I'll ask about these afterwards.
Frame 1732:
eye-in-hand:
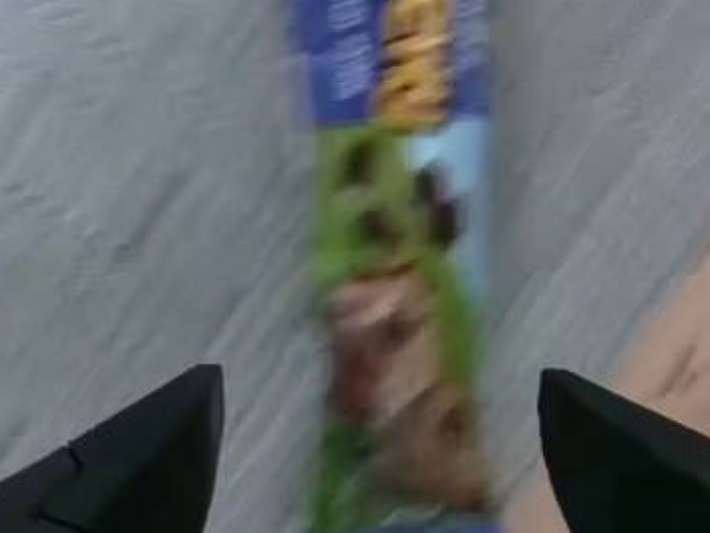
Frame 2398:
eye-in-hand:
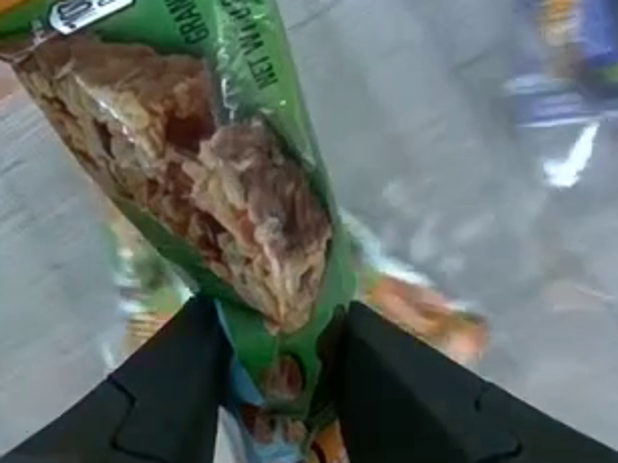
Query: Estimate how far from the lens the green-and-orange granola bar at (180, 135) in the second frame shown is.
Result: approximately 79mm
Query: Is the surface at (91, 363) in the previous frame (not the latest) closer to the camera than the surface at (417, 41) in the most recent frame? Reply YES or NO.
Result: YES
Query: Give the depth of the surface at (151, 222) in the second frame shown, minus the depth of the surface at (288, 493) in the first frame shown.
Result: -43mm
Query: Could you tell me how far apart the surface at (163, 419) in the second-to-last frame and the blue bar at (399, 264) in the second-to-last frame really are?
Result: approximately 46mm
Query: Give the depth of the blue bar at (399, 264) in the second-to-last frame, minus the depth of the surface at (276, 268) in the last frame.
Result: 23mm
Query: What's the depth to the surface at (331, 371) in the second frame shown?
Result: approximately 95mm
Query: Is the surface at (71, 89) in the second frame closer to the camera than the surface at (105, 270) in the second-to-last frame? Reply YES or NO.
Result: YES
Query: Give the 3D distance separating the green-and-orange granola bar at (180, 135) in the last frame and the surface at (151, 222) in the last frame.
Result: approximately 13mm
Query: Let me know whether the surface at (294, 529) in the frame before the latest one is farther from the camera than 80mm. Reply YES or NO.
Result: YES
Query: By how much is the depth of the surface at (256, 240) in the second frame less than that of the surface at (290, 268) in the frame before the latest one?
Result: 37mm
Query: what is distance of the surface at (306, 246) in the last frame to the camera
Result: approximately 87mm
